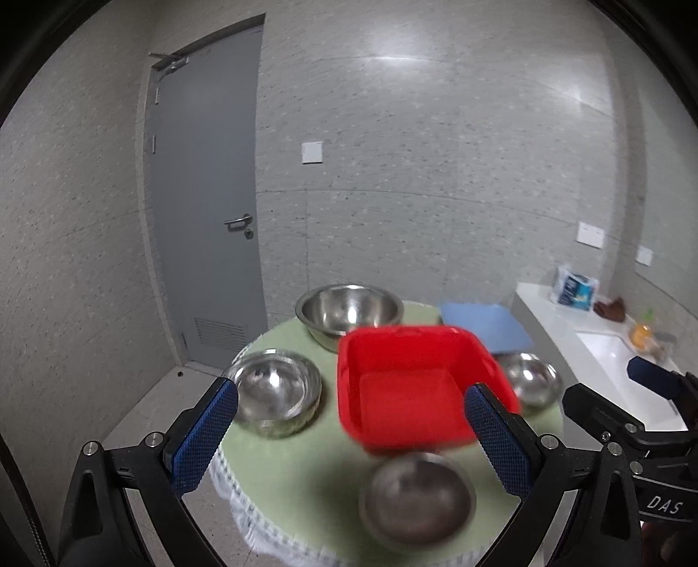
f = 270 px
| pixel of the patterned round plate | patterned round plate not visible |
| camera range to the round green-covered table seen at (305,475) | 0.335 m |
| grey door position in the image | (204,209) |
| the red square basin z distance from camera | 0.520 m |
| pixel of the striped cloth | not found |
